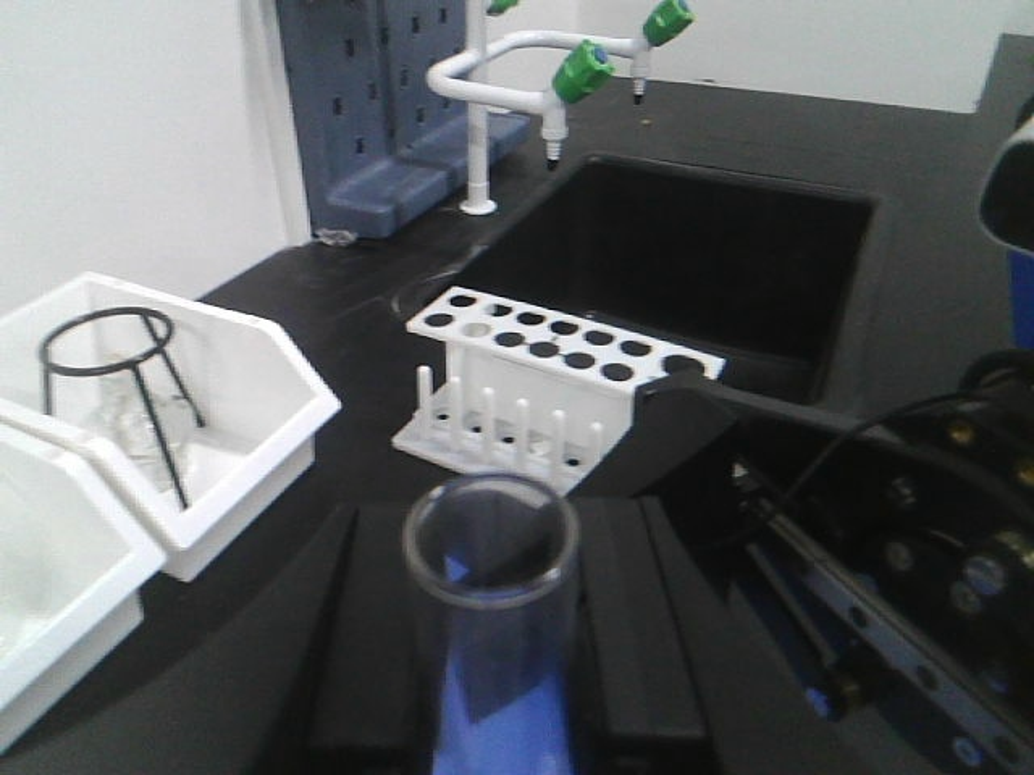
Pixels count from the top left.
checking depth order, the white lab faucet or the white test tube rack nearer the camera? The white test tube rack
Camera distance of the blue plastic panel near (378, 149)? 100.7 cm
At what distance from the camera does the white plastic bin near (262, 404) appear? 59.9 cm
